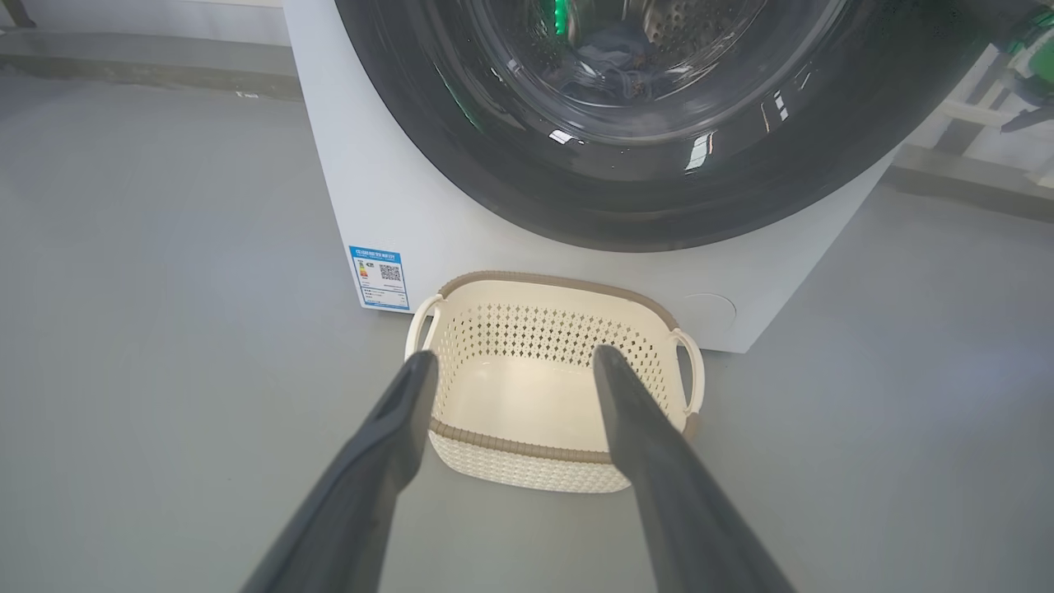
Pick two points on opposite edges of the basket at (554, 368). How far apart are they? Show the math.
Actual size ≈ 22.0 cm
Opposite edges: (537, 488), (567, 279)
Apparent size = sqrt((567 - 537)^2 + (488 - 279)^2) = 211 px
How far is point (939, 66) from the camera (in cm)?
26.9
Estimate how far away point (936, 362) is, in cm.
61.0
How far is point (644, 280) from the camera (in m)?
0.47
